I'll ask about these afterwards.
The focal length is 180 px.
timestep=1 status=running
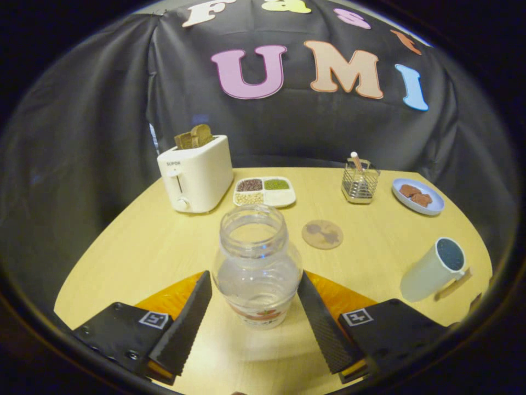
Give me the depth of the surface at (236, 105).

Looking through the camera, the surface at (236, 105) is about 611mm away.

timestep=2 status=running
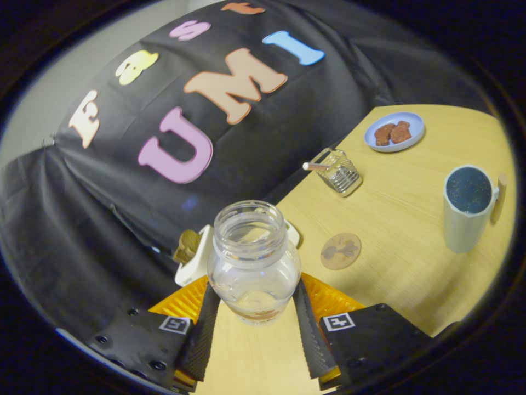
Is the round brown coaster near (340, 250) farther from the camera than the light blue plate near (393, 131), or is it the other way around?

Of the round brown coaster near (340, 250) and the light blue plate near (393, 131), the camera is farther from the light blue plate.

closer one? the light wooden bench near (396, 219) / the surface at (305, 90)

Comparing the light wooden bench near (396, 219) and the surface at (305, 90), the smaller distance from the camera belongs to the light wooden bench near (396, 219).

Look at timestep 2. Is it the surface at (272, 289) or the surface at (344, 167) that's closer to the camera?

When the surface at (272, 289) and the surface at (344, 167) are compared by distance to the camera, the closer is the surface at (272, 289).

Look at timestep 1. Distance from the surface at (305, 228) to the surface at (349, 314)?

A straight line from the surface at (349, 314) to the surface at (305, 228) would be 273mm long.

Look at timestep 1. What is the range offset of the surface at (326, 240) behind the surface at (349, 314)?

The offset in depth of the surface at (326, 240) relative to the surface at (349, 314) is 240mm.

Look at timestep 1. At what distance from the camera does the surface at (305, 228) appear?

Relative to the camera, the surface at (305, 228) sits at a depth of 334mm.

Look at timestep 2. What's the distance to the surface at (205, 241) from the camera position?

The range from the camera to the surface at (205, 241) is 401mm.

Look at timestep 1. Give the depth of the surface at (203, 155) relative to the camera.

Measured from the camera, the surface at (203, 155) is 333mm away.

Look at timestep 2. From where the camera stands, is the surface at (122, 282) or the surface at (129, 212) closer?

Between the surface at (122, 282) and the surface at (129, 212), the one closer to the camera is the surface at (122, 282).

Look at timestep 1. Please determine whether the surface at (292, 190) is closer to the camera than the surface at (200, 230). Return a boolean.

False

